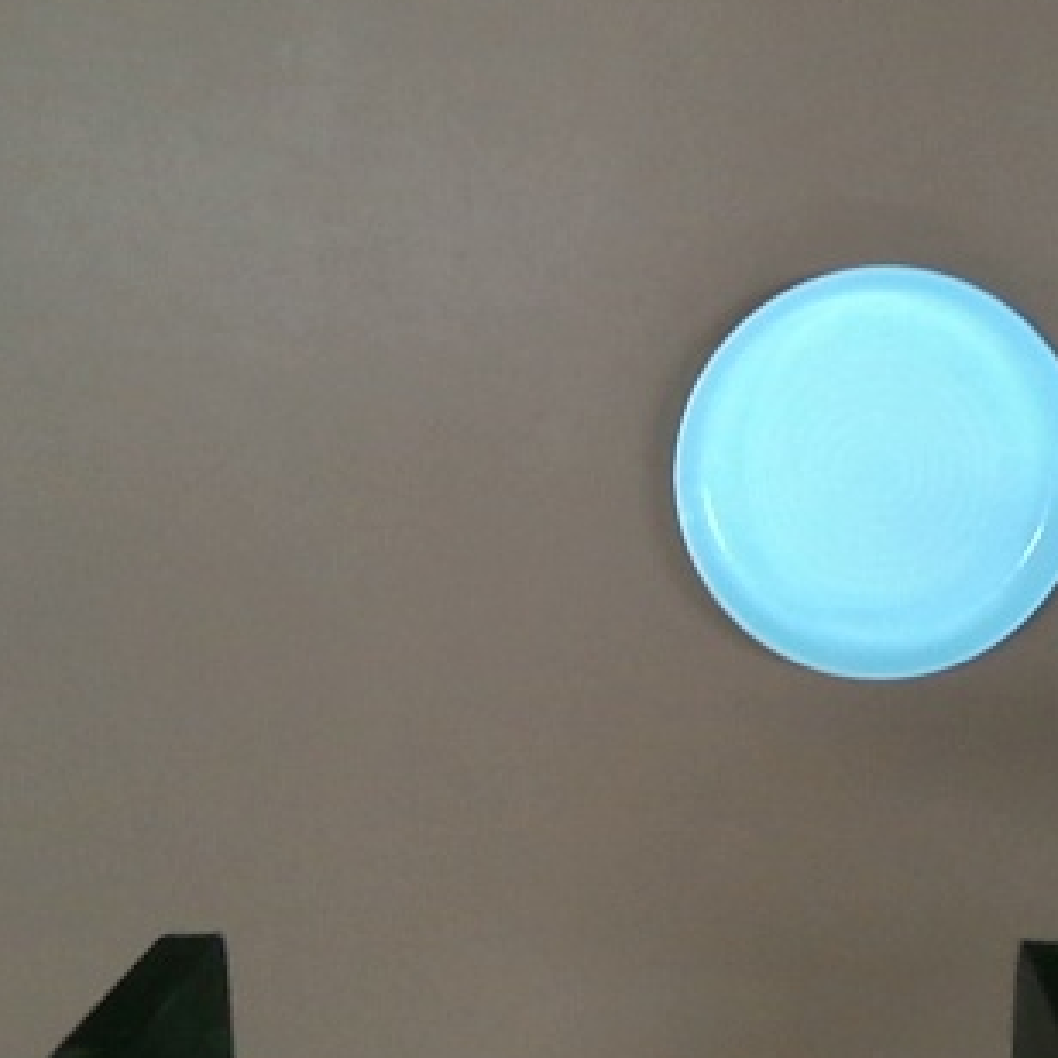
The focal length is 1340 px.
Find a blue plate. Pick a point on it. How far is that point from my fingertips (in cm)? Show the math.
Where the fingertips would meet: pixel (621, 1016), depth ≈ 16.4 cm
Blue plate: pixel (881, 472), depth ≈ 61.0 cm
Forward = object depth − fingertip depth = 61.0 − 16.4 = 44.6 cm
Right of the fingertips ≈ 9.1 cm
Down from the fingertips ≈ -8.1 cm
Total distance = √(forward² + right² + down²) = √(44.6² + 9.1² + (-8.1)²) = 46.2 cm
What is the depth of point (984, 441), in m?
0.606
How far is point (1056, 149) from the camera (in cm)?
59.5
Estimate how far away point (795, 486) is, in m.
0.612
